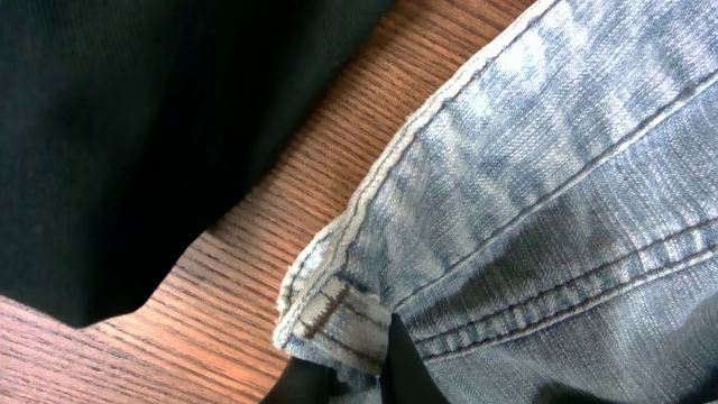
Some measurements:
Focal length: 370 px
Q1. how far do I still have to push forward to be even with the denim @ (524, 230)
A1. About 1.4 cm.

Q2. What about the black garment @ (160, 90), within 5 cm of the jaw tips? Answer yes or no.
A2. No.

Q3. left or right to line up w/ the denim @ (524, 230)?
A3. Right.

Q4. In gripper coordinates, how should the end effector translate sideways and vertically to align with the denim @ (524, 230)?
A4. Right 4.5 cm, then up 2.3 cm.

